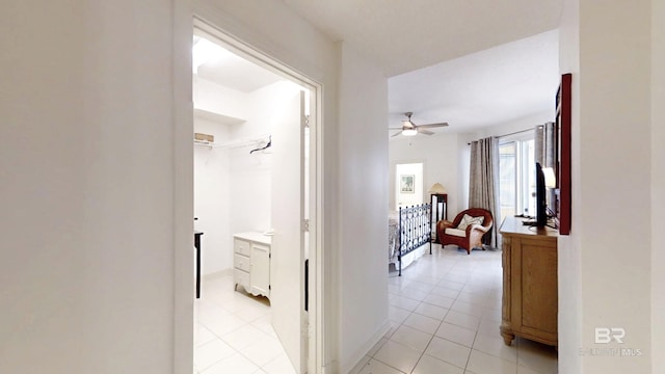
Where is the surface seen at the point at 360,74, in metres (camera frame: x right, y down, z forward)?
(0.23, -0.94, 2.15)

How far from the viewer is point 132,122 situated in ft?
3.05

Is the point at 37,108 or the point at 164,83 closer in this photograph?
the point at 37,108

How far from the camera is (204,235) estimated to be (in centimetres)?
367

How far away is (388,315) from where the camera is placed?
2574 mm

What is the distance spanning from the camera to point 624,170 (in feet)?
3.09

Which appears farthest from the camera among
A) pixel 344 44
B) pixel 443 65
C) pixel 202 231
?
pixel 202 231

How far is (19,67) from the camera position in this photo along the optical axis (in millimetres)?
720

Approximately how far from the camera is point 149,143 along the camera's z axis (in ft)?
3.19

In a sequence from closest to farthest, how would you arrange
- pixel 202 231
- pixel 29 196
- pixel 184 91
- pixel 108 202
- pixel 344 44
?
pixel 29 196
pixel 108 202
pixel 184 91
pixel 344 44
pixel 202 231

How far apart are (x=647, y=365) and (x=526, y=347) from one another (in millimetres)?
1609

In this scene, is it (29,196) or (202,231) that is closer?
(29,196)

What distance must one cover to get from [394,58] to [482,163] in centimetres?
447

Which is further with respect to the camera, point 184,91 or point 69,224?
point 184,91

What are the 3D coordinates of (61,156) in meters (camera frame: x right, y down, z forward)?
(-0.83, -0.09, 0.79)

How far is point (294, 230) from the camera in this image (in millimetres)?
1996

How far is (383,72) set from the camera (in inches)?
96.5

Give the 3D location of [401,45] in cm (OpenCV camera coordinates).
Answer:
(53, -110, 198)

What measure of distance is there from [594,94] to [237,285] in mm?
3680

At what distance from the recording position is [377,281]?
7.89 ft

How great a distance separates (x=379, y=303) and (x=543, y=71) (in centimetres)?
310

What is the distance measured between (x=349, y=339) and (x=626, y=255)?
1.69 metres

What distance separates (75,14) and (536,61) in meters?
3.54
